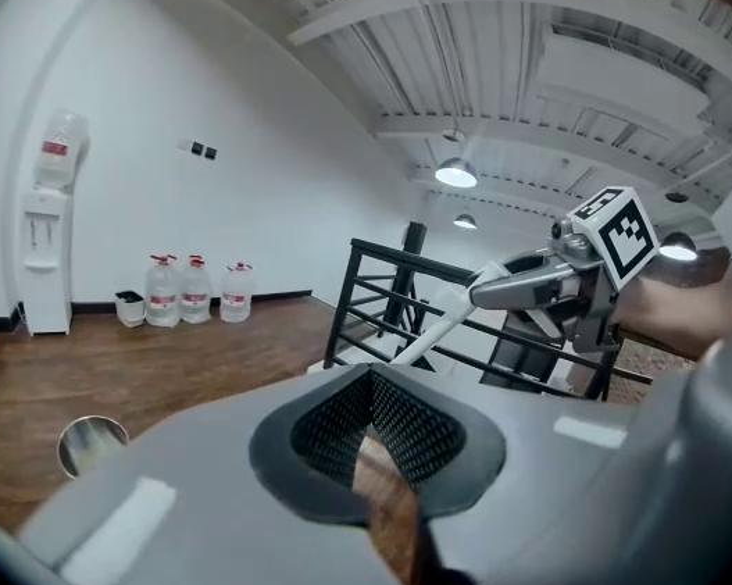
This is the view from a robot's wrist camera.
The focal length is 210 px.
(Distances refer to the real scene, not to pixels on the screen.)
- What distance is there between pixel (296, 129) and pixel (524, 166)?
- 370.2 cm
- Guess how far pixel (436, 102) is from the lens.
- 198.0 cm
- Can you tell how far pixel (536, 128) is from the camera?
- 167.2 cm
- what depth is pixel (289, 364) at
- 146.4 cm
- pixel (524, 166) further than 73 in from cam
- yes
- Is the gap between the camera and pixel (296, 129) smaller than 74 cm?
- no
